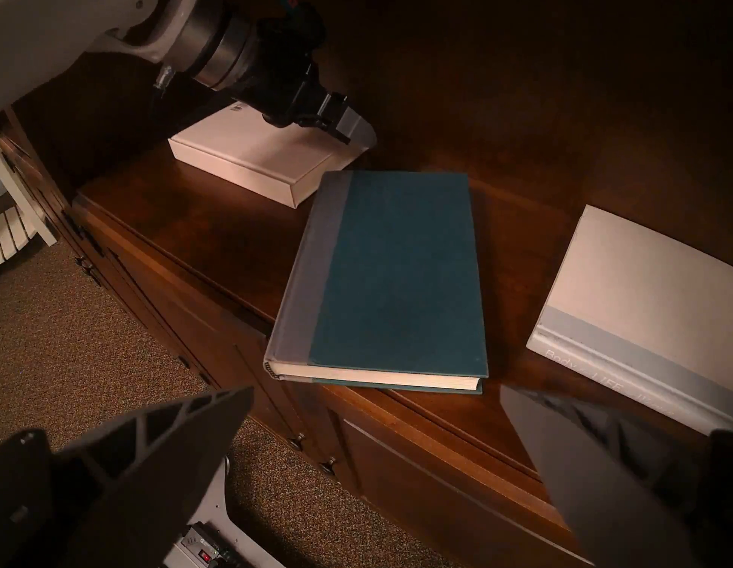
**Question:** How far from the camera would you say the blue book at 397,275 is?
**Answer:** 30.6 centimeters

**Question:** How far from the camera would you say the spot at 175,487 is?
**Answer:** 7.4 centimeters

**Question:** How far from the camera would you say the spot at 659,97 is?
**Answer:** 26.7 centimeters

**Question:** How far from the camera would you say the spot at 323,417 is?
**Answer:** 38.2 centimeters

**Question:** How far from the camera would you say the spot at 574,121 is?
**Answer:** 32.8 centimeters

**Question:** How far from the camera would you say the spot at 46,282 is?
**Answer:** 146.0 centimeters

